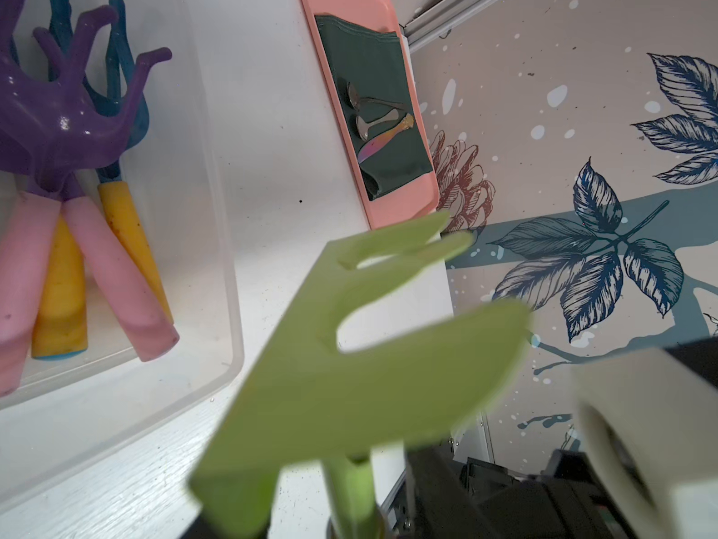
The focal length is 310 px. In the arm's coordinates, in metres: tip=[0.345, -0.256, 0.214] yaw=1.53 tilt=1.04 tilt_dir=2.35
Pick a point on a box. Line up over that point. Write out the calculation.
Box: at (234, 324)
Going straight down, the gripper lands at: (131, 375)
Error right in the picture ≈ 0.079 m
Error up in the picture ≈ 0.034 m
Picture right, in the arm's axes = (cos(yaw), sin(yaw)) = (cos(1.53), sin(1.53)) = (0.041, 0.999)
Picture up, in the arm's axes = (-sin(yaw), cos(yaw)) = (-0.999, 0.041)
Move = error right × picture right + error up × picture up = 0.079 × (0.041, 0.999) + 0.034 × (-0.999, 0.041) = (-0.031, 0.080) m
Target = tip + move = (0.345, -0.256) + (-0.031, 0.080) = (0.314, -0.176) m
Length of the move = √((-0.031)² + 0.080²) = 0.086 m
Already lined up (within 0.02 m)? 0.086 ≥ 0.02, so no
